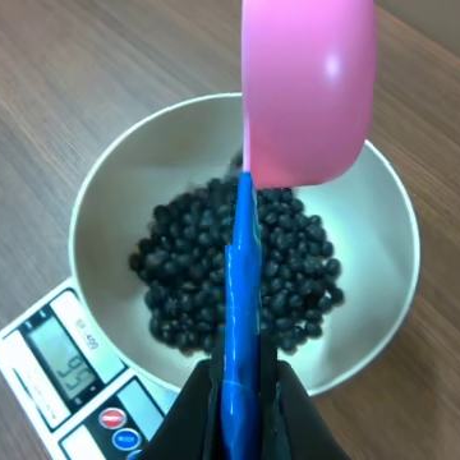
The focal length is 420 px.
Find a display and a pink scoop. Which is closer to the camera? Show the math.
Display: at (69, 369), depth ≈ 24.7 cm
Pink scoop: at (308, 37), depth ≈ 10.8 cm
Comparison: 10.8 < 24.7
Closer: pink scoop
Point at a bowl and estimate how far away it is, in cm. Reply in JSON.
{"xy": [175, 151], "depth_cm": 25.2}
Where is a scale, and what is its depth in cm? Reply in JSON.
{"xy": [95, 408], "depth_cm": 23.7}
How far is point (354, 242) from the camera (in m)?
0.251
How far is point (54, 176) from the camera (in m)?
0.333
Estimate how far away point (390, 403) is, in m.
0.259
